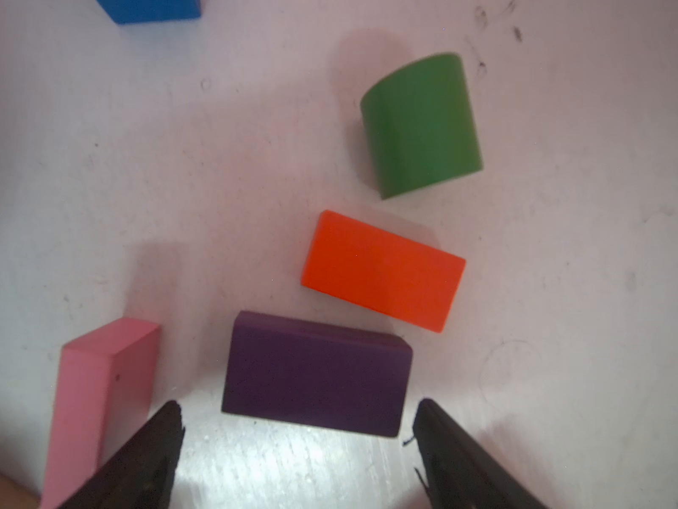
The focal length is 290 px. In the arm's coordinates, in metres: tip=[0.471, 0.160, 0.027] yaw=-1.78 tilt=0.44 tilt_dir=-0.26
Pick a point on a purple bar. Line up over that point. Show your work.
Purple bar: pixel (314, 374)
Going straight down, the gripper lands at: (299, 411)
Offset right in the image ≈ 0.006 m
Offset up in the image ≈ 0.012 m
Image right, in the arm's axes = (cos(yaw), sin(yaw)) = (cos(-1.78), sin(-1.78)) = (-0.208, -0.978)
Image up, in the arm's axes = (-sin(yaw), cos(yaw)) = (0.978, -0.208)
Move = offset right × image right + offset up × image up = 0.006 × (-0.208, -0.978) + 0.012 × (0.978, -0.208) = (0.010, -0.008) m
Goal = tip + move = (0.471, 0.160) + (0.010, -0.008) = (0.481, 0.152) m
Length of the move = √(0.010² + (-0.008)²) = 0.013 m
Lined up to begin with (within 0.02 m)? 0.013 < 0.02, so yes
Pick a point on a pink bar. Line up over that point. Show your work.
Pink bar: pixel (98, 395)
Going straight down, the gripper lands at: (299, 411)
Offset right in the image ≈ -0.056 m
Offset up in the image ≈ 0.015 m
Image right, in the arm's axes = (cos(yaw), sin(yaw)) = (cos(-1.78), sin(-1.78)) = (-0.208, -0.978)
Image up, in the arm's axes = (-sin(yaw), cos(yaw)) = (0.978, -0.208)
Move = offset right × image right + offset up × image up = -0.056 × (-0.208, -0.978) + 0.015 × (0.978, -0.208) = (0.026, 0.052) m
Goal = tip + move = (0.471, 0.160) + (0.026, 0.052) = (0.497, 0.212) m
Length of the move = √(0.026² + 0.052²) = 0.058 m
Lined up to begin with (within 0.02 m)? 0.058 ≥ 0.02, so no
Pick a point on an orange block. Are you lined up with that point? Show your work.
Orange block: pixel (382, 268)
Going straight down, the gripper lands at: (299, 411)
Offset right in the image ≈ 0.028 m
Offset up in the image ≈ 0.047 m
Image right, in the arm's axes = (cos(yaw), sin(yaw)) = (cos(-1.78), sin(-1.78)) = (-0.208, -0.978)
Image up, in the arm's axes = (-sin(yaw), cos(yaw)) = (0.978, -0.208)
Move = offset right × image right + offset up × image up = 0.028 × (-0.208, -0.978) + 0.047 × (0.978, -0.208) = (0.040, -0.037) m
Goal = tip + move = (0.471, 0.160) + (0.040, -0.037) = (0.511, 0.123) m
Length of the move = √(0.040² + (-0.037)²) = 0.054 m
Lined up (within 0.02 m)? 0.054 ≥ 0.02, so no
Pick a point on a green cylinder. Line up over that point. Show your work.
Green cylinder: pixel (420, 122)
Going straight down, the gripper lands at: (299, 411)
Offset right in the image ≈ 0.033 m
Offset up in the image ≈ 0.086 m
Image right, in the arm's axes = (cos(yaw), sin(yaw)) = (cos(-1.78), sin(-1.78)) = (-0.208, -0.978)
Image up, in the arm's axes = (-sin(yaw), cos(yaw)) = (0.978, -0.208)
Move = offset right × image right + offset up × image up = 0.033 × (-0.208, -0.978) + 0.086 × (0.978, -0.208) = (0.077, -0.050) m
Goal = tip + move = (0.471, 0.160) + (0.077, -0.050) = (0.548, 0.110) m
Length of the move = √(0.077² + (-0.050)²) = 0.092 m
Lined up to begin with (within 0.02 m)? 0.092 ≥ 0.02, so no
